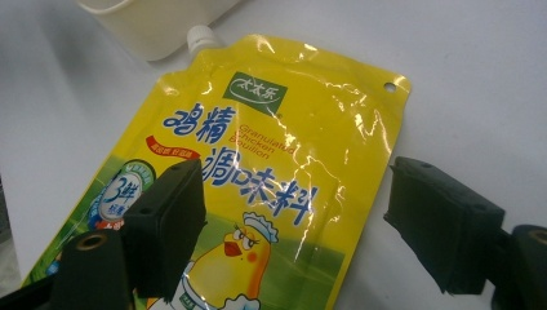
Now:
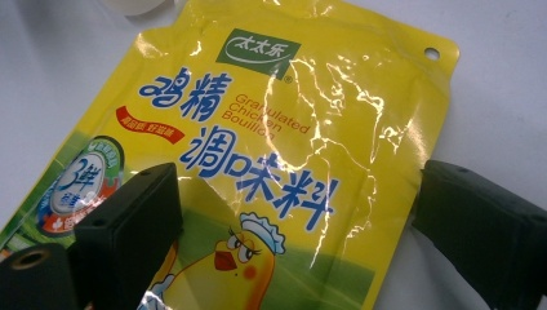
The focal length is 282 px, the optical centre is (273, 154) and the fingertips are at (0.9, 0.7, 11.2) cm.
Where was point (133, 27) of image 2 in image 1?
[153, 69]
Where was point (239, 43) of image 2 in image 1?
[240, 83]
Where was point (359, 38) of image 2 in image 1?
[332, 79]
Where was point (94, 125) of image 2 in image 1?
[128, 151]
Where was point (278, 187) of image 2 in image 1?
[272, 193]
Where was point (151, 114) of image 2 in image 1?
[174, 141]
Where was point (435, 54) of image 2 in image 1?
[392, 88]
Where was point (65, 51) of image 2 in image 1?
[97, 89]
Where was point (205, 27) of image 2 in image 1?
[214, 71]
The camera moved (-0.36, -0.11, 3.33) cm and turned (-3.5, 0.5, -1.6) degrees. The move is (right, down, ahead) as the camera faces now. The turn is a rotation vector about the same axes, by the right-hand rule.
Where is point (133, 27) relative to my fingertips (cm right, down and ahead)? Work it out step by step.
In image 1: (153, 69)
Lens distortion: small
With the camera's turn undone = (153, 69) rotated by (3.5, -0.5, 1.6) degrees = (150, 46)
Parallax in y = 46 - 27 = 19 px
Pixels from centre = 46 - 154 = -108 px
Depth = (focal length · move down - pixels from centre · move ahead) / parallax = (282 · (-0.11) - (-108) · 3.33) / 19 = (-31.02 - (-359.64)) / 19 = 328.62 / 19 = 17.3 cm
Right of the camera ≈ -8.7 cm
Down from the camera ≈ -7.9 cm
Offset = (right, down, depth) - fingertips = (-8.7, -7.9, 17.3) - (0.9, 0.7, 11.2) = (-9.6, -8.6, 6.1) cm
Would the fingertips close on that exact spot? no
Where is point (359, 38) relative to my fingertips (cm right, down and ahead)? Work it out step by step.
In image 1: (332, 79)
Lens distortion: small
With the camera's turn undone = (332, 79) rotated by (3.5, -0.5, 1.6) degrees = (333, 62)
Parallax in x = 333 - 359 = -26 px
Pixels from centre = 333 - 273 = 60 px
Depth = (focal length · move right - pixels from centre · move ahead) / parallax = (282 · (-0.36) - 60 · 3.33) / (-26) = (-101.52 - 199.8) / (-26) = -301.32 / (-26) = 11.6 cm
Right of the camera = (x - centre x) · depth / focal length = (359 - 273) · 11.6 / 282 = 3.5 cm
Down from the camera = (y - centre y) · depth / focal length = (38 - 154) · 11.6 / 282 = -4.8 cm
Offset = (right, down, depth) - fingertips = (3.5, -4.8, 11.6) - (0.9, 0.7, 11.2) = (2.6, -5.5, 0.4) cm
Would the fingertips close on that exact spot? no
